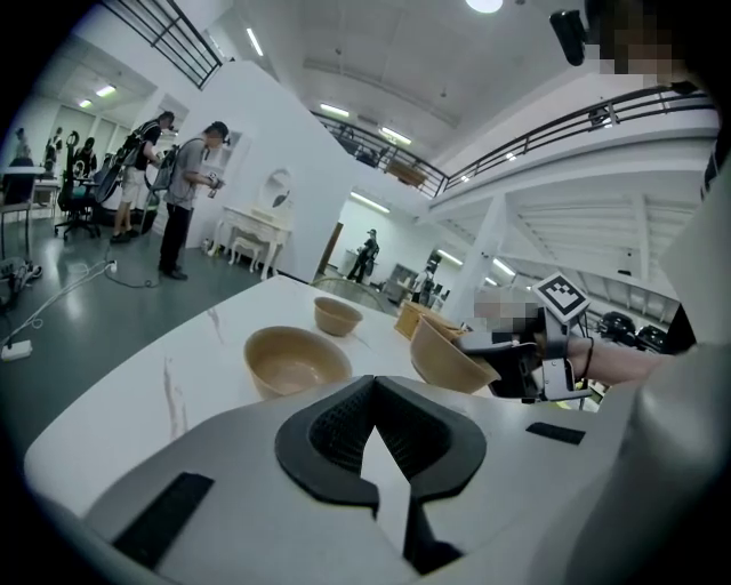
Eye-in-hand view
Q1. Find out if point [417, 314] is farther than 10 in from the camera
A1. Yes.

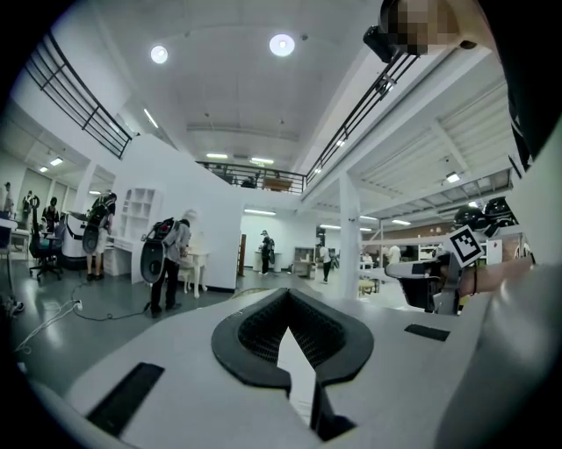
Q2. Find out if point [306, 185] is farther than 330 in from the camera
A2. No.

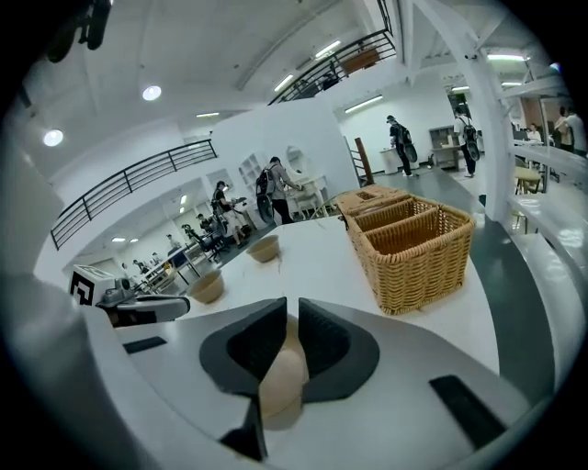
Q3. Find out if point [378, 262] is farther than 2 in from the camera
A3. Yes.

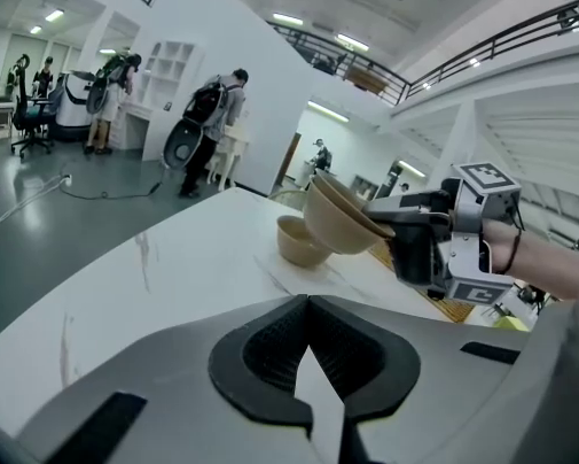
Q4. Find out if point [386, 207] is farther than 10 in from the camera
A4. No.

